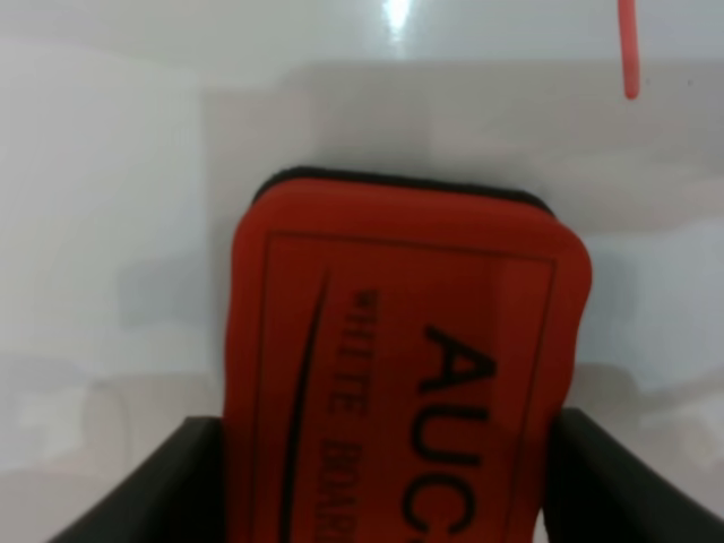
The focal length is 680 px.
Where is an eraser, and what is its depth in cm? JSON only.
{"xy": [407, 375], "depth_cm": 10.9}
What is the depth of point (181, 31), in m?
0.118
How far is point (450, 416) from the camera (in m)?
0.110
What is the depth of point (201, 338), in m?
0.134
